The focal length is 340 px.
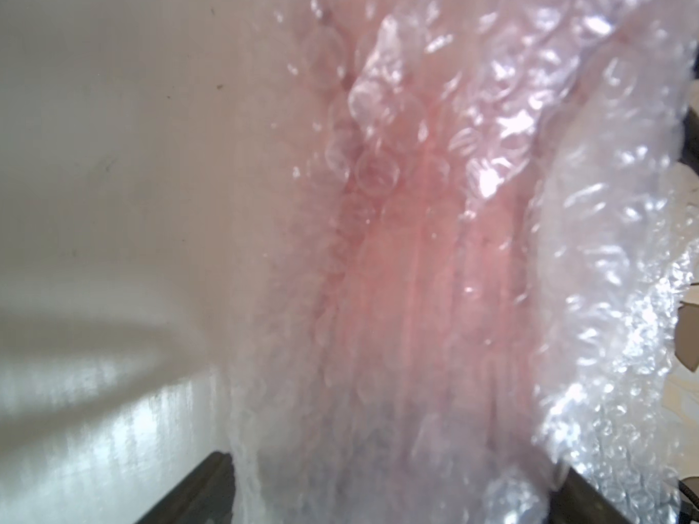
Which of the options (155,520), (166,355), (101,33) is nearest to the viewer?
(155,520)

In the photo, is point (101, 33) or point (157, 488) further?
point (157, 488)

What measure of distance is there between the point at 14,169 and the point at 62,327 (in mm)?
38

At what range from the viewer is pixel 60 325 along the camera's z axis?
3.90 inches

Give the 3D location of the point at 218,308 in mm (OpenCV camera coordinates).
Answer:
(-44, 15, 123)

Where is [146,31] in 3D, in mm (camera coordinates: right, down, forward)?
(-53, -57, 99)

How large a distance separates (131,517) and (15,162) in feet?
0.342

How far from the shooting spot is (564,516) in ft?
0.238

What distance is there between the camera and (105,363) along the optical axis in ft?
0.349

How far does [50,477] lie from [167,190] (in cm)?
8.2

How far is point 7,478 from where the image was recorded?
9.8cm

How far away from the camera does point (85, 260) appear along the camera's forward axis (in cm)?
10.0

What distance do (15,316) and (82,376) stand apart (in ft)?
0.071

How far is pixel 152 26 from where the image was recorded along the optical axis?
9.9 centimetres

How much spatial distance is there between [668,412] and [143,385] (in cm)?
82.4

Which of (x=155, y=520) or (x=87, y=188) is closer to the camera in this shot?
(x=155, y=520)

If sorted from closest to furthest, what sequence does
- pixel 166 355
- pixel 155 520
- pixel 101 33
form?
pixel 155 520, pixel 101 33, pixel 166 355

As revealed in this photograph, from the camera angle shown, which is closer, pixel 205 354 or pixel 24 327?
pixel 24 327

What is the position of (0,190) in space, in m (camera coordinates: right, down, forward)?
(-0.080, -0.015, 0.089)

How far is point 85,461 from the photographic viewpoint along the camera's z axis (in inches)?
4.22

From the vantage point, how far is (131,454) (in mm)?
114

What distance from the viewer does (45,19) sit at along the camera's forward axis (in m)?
0.088
